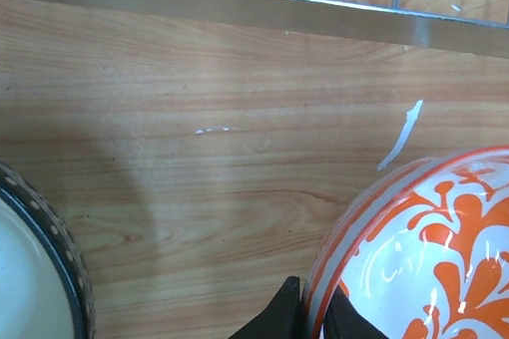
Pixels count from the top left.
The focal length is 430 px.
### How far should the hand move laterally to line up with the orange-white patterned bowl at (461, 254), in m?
0.060m right

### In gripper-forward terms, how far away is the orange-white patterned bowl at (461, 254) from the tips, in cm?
2.3cm

